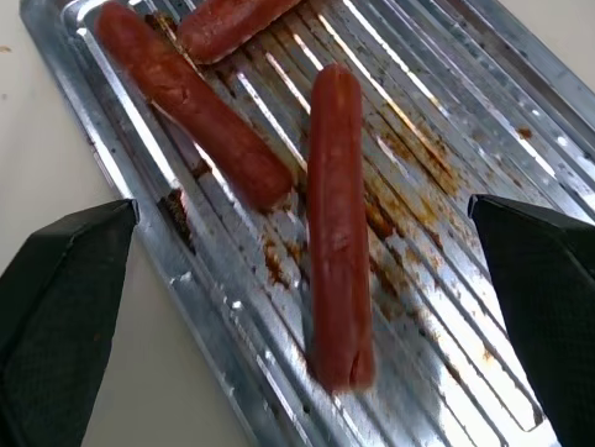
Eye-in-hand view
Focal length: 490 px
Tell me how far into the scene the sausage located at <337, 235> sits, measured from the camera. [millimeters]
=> The camera sees the sausage located at <337, 235> at a depth of 136 mm.
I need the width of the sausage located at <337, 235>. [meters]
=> The span of the sausage located at <337, 235> from edge to edge is 0.016 m.
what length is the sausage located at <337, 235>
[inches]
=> The real-world length of the sausage located at <337, 235> comes to approximately 3.8 in.
